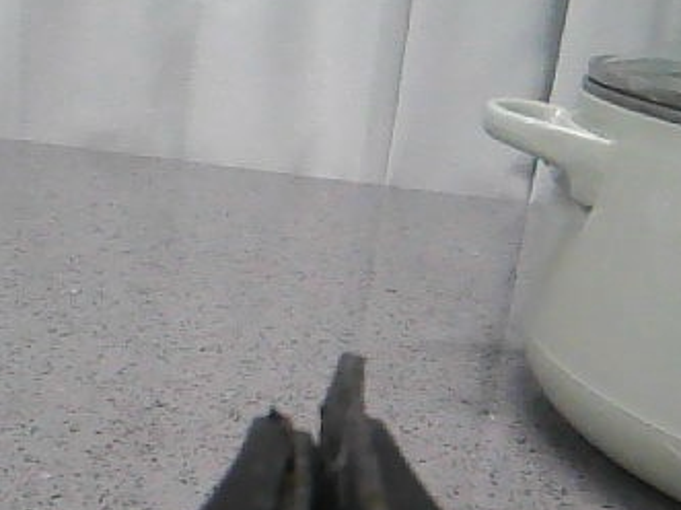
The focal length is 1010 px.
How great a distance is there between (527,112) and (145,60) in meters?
0.439

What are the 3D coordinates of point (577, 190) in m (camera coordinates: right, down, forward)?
(0.083, -0.023, 0.355)

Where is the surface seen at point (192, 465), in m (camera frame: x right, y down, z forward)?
(-0.050, 0.071, 0.338)

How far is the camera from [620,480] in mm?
364

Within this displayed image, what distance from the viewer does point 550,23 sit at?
0.765m

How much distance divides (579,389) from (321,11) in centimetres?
47.8

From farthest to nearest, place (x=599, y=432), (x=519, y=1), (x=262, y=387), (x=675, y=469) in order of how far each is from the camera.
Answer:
(x=519, y=1)
(x=262, y=387)
(x=599, y=432)
(x=675, y=469)

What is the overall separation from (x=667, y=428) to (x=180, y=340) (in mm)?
212

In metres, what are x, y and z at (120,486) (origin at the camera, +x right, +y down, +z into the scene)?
(-0.070, 0.073, 0.320)

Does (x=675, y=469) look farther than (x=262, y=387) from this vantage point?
No

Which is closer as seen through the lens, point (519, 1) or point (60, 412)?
point (60, 412)

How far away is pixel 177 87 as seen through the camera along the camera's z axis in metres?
0.781

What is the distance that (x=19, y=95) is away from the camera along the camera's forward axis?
2.540ft

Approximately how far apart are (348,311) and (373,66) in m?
0.322

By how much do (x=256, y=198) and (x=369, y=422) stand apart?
1.942 feet

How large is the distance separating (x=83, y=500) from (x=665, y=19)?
611 mm

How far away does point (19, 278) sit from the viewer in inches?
19.38

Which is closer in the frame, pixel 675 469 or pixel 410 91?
pixel 675 469

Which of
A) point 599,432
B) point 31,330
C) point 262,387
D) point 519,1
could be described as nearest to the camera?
point 599,432

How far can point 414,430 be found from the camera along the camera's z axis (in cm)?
38.3

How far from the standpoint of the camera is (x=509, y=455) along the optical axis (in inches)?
14.64

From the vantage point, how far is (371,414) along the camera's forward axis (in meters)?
0.392

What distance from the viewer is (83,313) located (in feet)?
1.503
